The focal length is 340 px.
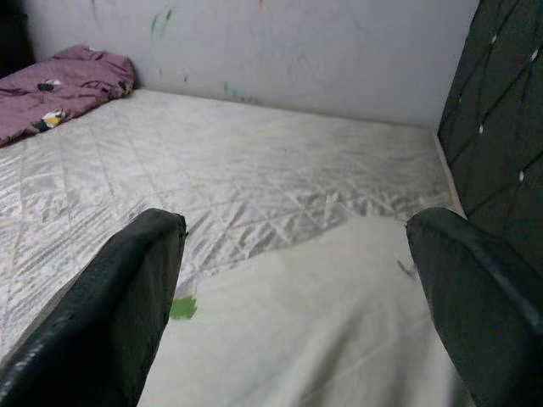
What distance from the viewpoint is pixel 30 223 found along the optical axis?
68.8 cm

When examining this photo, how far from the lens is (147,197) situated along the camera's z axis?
2.562 feet

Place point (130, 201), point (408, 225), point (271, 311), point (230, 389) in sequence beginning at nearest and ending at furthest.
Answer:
1. point (408, 225)
2. point (230, 389)
3. point (271, 311)
4. point (130, 201)

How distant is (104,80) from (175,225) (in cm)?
145.4

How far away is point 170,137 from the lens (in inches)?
41.94

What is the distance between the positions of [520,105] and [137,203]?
76.9 centimetres

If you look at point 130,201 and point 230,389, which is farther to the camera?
point 130,201

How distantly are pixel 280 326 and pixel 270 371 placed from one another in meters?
0.045

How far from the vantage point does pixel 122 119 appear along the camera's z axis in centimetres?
118.1

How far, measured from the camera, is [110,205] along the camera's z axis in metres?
0.749

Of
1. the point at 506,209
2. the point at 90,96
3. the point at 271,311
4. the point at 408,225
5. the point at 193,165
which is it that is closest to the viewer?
the point at 408,225

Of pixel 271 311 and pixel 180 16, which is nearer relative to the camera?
pixel 271 311

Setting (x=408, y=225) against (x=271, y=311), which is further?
(x=271, y=311)

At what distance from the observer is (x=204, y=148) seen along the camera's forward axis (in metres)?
1.005

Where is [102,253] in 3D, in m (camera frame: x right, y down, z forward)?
(-0.034, 0.011, 0.070)

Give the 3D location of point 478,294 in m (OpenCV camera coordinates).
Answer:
(0.042, 0.019, 0.070)

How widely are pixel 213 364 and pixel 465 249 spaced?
0.271 meters

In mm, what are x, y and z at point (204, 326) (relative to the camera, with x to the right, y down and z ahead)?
(-66, 122, 334)

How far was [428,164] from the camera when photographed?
97.5 centimetres

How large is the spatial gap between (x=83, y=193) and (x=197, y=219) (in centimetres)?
28.3

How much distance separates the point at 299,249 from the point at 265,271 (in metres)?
0.065

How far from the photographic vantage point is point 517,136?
0.607 metres

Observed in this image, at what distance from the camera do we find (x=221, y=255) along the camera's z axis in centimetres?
63.3
